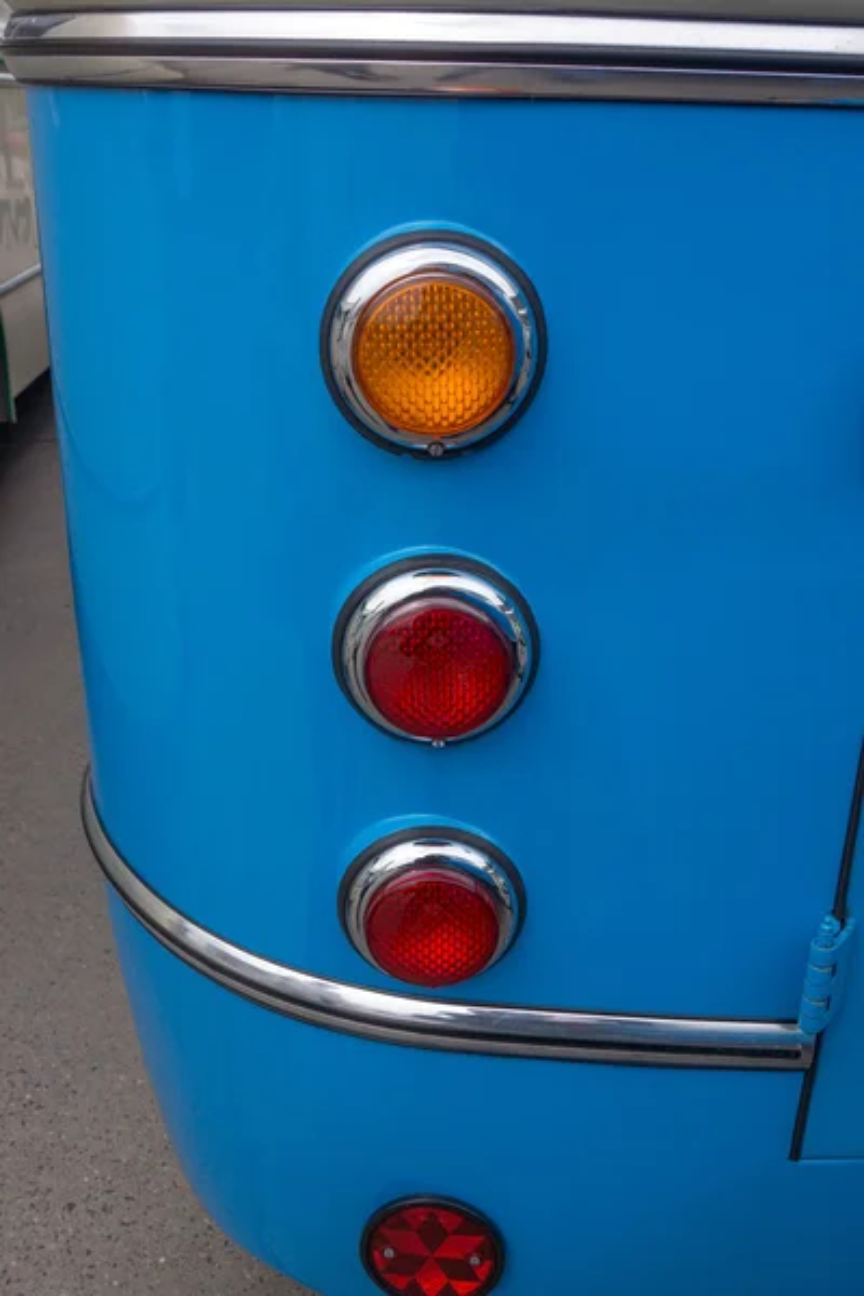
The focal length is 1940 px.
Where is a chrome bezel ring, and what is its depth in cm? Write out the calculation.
Position in the image: (422, 266)
Endpoints: (322, 359), (541, 309)
Size in the image = sqrt((541 - 322)^2 + (359 - 309)^2) = 225 px
Real size: about 13.0 cm
Depth = focal length * real size / size in the image = 1940 * 13.0 / 225 = 112.1 cm
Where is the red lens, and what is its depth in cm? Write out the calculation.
Position in the image: (439, 670)
Endpoints: (366, 675), (513, 666)
Size in the image = sqrt((513 - 366)^2 + (675 - 666)^2) = 147 px
Real size: about 9.1 cm
Depth = focal length * real size / size in the image = 1940 * 9.1 / 147 = 120.1 cm
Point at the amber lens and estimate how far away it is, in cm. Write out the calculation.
Position in the image: (435, 355)
Endpoints: (389, 286), (478, 426)
Size in the image = sqrt((478 - 389)^2 + (426 - 286)^2) = 166 px
Real size: about 9.7 cm
Depth = focal length * real size / size in the image = 1940 * 9.7 / 166 = 113.4 cm
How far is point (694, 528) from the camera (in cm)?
118.3
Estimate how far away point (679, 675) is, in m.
1.218
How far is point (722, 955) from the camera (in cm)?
130.4
